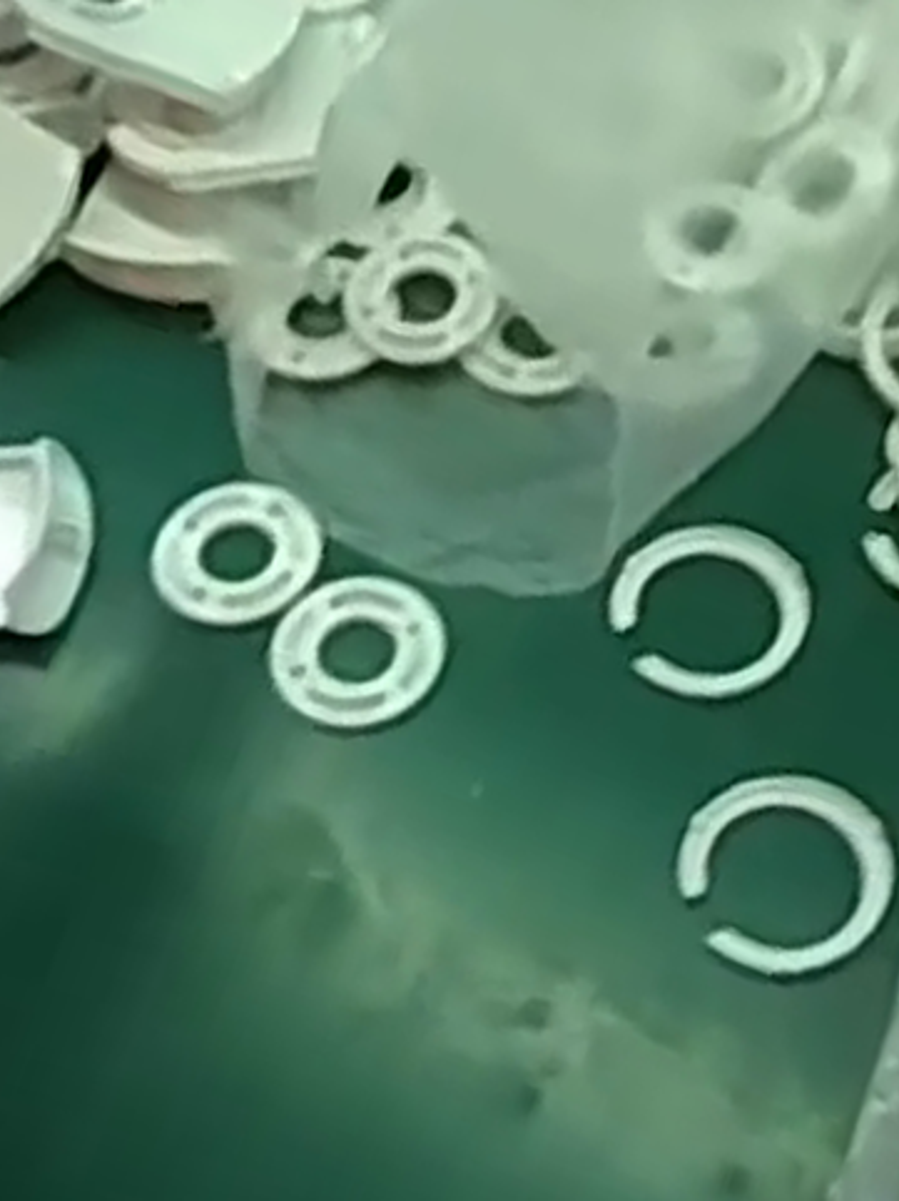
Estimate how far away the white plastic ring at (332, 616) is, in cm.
53.0
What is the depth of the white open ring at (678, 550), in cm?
53.5
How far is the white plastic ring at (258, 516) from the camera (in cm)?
54.6
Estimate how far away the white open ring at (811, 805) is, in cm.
49.5
